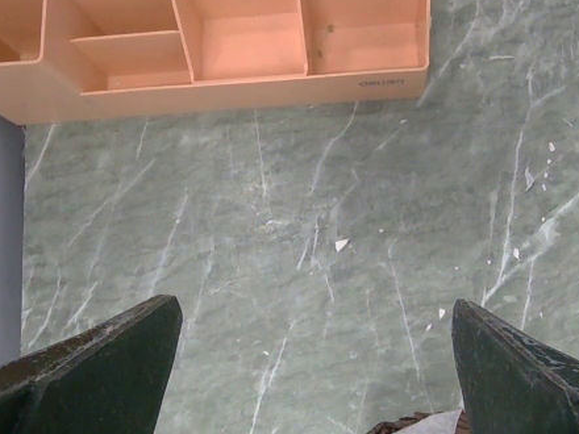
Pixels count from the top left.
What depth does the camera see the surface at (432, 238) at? 36.0 cm.
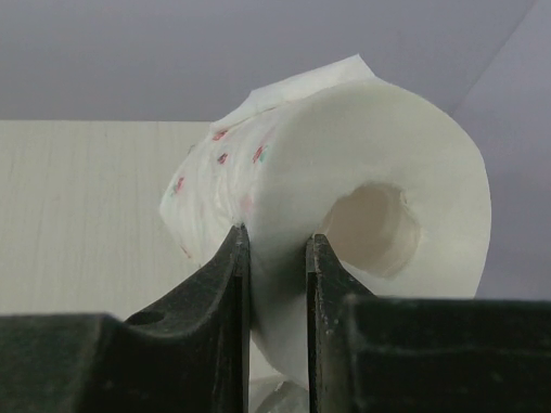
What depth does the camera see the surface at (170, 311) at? 8.0 cm.
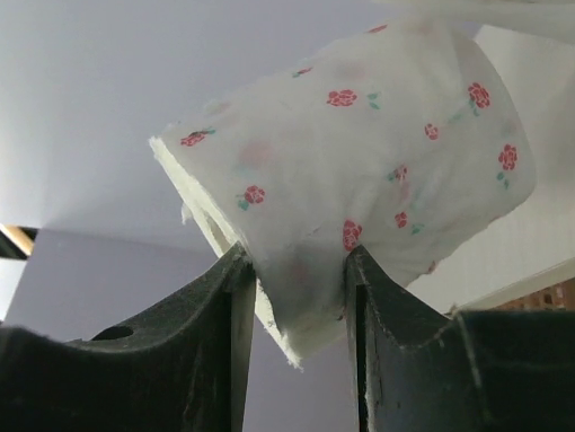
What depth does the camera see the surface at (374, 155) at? 14.0 cm.
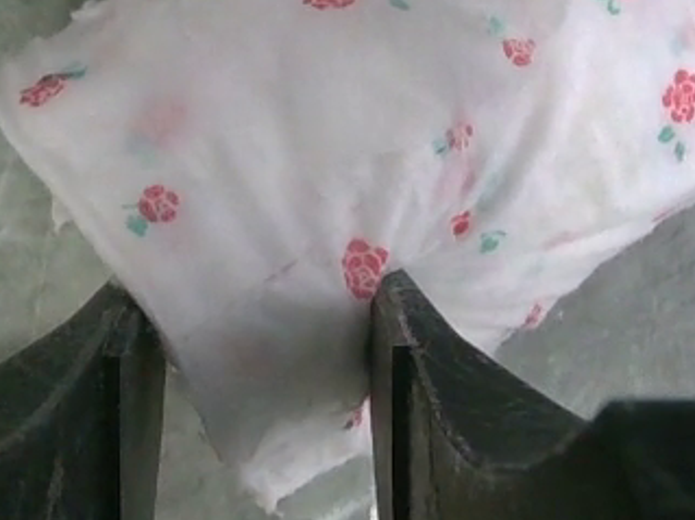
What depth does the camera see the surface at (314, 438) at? 13.7 cm.
